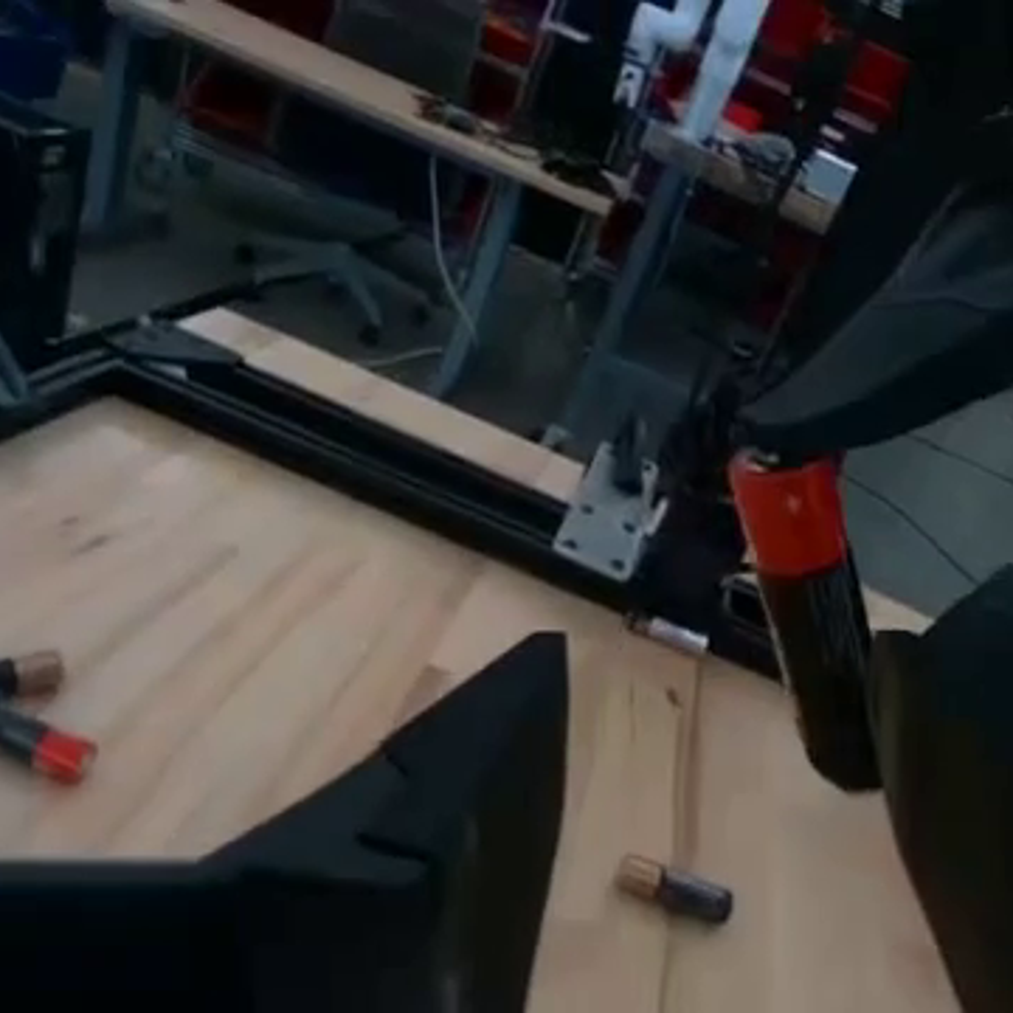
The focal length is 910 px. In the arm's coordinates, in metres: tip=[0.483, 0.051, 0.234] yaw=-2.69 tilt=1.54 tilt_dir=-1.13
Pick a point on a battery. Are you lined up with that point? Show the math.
Battery: pixel (786, 493)
Where the gripper would land if lowered straight down: below the image
Offset right in the image: about 0.003 m
Offset up in the image: about 0.018 m
Image right, in the arm's axes = (cos(yaw), sin(yaw)) = (cos(-2.69), sin(-2.69)) = (-0.900, -0.436)
Image up, in the arm's axes = (-sin(yaw), cos(yaw)) = (0.436, -0.900)
Move = offset right * image right + offset up * image up = 0.003 * (-0.900, -0.436) + 0.018 * (0.436, -0.900) = (0.005, -0.018) m
Goal = tip + move = (0.483, 0.051) + (0.005, -0.018) = (0.488, 0.033) m
Length of the move = sqrt(0.005^2 + (-0.018)^2) = 0.019 m
Lined up (within 0.02 m)? 0.019 < 0.02, so yes
